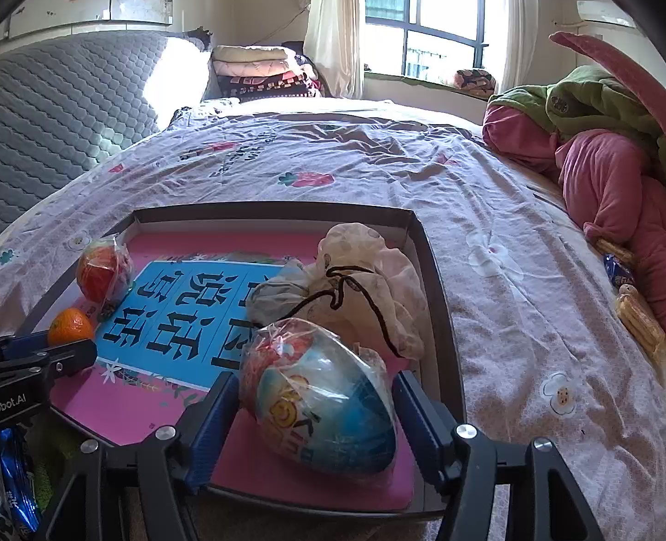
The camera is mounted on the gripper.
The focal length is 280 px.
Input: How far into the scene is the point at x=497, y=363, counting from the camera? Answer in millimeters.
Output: 149
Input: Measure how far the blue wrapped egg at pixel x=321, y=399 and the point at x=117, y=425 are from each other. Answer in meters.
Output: 0.124
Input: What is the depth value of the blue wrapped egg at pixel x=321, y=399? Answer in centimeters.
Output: 8.0
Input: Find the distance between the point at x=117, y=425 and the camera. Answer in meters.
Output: 0.103
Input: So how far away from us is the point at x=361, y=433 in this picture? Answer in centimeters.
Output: 7.7
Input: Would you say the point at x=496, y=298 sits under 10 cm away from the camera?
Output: No.
